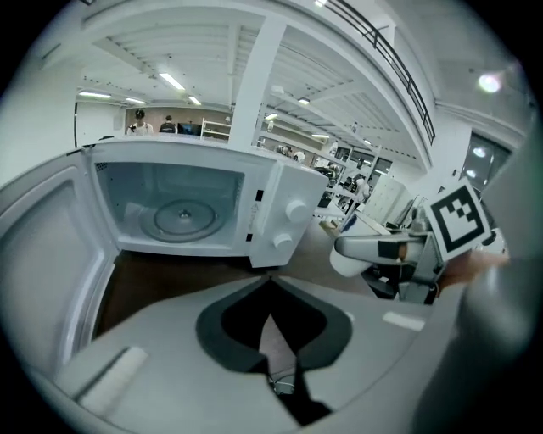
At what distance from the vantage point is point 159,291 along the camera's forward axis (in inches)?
6.98

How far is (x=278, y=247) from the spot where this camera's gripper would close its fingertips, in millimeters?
134

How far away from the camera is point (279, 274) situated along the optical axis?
0.986 ft

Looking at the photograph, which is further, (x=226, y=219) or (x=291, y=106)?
(x=291, y=106)

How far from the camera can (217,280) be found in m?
0.24

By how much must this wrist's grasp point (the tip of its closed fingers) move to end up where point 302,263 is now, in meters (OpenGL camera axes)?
(0.088, -0.077, -0.243)

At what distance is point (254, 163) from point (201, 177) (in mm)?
324

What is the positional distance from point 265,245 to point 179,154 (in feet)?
0.71

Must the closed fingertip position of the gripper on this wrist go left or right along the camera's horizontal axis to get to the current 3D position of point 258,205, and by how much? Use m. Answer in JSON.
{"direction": "left", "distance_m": 0.028}

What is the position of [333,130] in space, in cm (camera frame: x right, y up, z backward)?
(90.7, 125.5, -151.3)

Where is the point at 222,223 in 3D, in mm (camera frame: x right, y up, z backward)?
(-124, -15, -331)

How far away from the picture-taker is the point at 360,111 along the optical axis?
2049mm

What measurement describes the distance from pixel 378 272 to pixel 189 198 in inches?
37.03

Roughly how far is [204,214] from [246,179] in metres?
0.21

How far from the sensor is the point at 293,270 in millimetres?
321

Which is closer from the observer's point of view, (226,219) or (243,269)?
(243,269)

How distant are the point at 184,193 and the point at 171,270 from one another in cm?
28.8

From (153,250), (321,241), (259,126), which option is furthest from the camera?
(259,126)

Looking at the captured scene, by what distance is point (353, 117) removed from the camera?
248.5 centimetres

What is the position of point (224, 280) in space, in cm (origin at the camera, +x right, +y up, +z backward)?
(-9.4, -13.3, -24.6)

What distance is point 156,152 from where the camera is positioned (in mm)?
134

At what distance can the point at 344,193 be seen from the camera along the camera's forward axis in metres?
1.88

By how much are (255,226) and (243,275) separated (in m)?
0.12

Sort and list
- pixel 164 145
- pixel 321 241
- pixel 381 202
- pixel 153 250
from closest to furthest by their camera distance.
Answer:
pixel 164 145
pixel 153 250
pixel 321 241
pixel 381 202

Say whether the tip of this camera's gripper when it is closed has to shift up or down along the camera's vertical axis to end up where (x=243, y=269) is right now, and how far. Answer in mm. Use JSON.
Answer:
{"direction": "down", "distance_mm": 67}

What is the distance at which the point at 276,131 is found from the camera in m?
4.97

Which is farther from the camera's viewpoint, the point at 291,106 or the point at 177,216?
the point at 291,106
